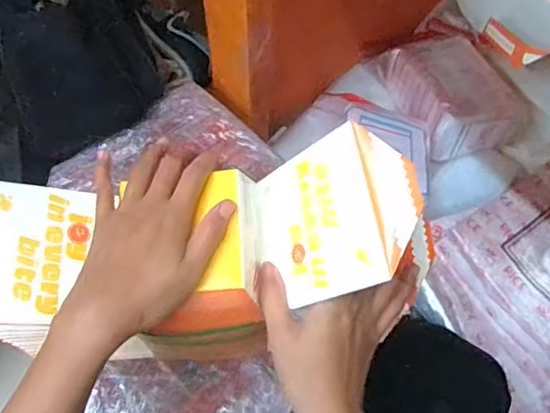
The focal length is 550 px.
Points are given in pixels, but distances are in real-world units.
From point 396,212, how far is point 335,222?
0.042m

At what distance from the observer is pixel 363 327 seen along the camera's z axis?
0.382 meters

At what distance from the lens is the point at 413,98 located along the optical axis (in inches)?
33.08

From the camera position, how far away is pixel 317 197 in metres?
0.383

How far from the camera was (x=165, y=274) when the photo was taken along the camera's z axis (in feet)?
1.115

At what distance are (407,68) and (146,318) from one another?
2.097ft

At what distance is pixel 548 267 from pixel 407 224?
501mm

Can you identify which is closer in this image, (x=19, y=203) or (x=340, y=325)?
(x=340, y=325)

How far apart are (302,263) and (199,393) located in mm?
198

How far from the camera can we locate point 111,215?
1.231 feet

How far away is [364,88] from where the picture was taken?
899 millimetres

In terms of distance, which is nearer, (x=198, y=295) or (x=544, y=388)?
(x=198, y=295)

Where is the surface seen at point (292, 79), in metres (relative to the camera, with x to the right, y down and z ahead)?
(0.024, -0.184, 0.810)

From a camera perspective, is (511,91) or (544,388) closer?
(544,388)

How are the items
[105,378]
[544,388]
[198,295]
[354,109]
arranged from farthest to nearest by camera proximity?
1. [354,109]
2. [544,388]
3. [105,378]
4. [198,295]

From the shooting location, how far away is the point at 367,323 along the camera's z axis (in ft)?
1.268

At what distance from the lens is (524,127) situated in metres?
0.855

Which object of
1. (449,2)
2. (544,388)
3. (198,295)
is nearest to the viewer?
(198,295)

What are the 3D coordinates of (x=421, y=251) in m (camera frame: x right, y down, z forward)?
(0.114, 0.035, 0.436)

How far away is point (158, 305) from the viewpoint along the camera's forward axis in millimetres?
342

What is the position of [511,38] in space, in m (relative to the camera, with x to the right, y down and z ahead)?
(0.358, -0.253, 0.860)

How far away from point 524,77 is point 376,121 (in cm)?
27.3

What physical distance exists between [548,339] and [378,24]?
1.704 feet
